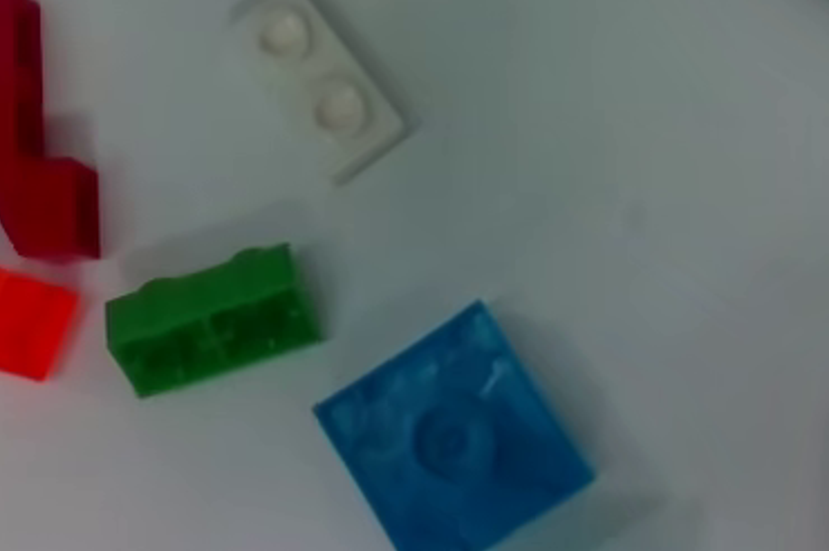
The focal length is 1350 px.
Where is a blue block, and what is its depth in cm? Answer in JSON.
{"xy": [449, 437], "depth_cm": 21.0}
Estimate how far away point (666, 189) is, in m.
0.224
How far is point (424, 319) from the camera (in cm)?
22.3
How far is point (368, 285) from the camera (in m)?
0.225
